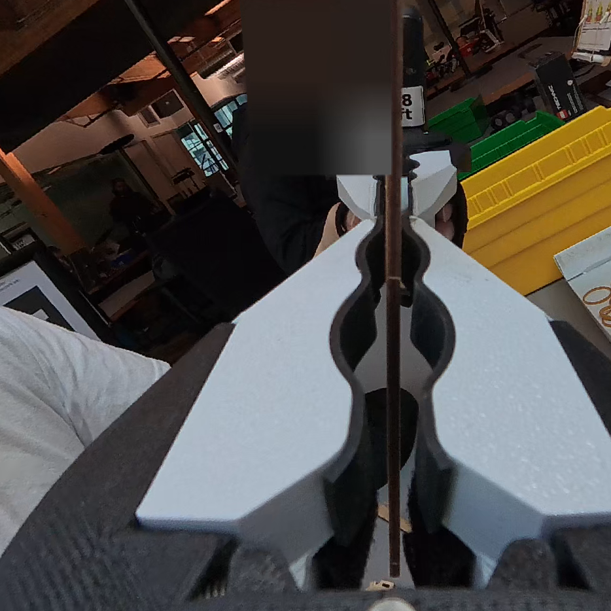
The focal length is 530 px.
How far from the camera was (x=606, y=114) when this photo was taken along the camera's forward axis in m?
0.61

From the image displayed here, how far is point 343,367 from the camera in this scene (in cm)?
8.8

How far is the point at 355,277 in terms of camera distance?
4.22 inches

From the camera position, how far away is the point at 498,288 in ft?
0.32

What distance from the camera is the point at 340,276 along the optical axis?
108mm

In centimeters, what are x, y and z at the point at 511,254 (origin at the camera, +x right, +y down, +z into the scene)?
(21.6, -5.4, 51.7)

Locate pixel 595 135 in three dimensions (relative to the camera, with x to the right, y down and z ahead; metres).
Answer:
(0.381, -0.224, 0.618)

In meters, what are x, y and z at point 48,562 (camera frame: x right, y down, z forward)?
(-0.028, 0.028, 0.068)

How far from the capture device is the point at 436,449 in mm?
71

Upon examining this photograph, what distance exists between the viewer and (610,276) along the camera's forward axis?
47.1 cm

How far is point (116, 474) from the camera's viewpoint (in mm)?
77

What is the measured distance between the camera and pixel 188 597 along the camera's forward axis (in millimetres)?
62
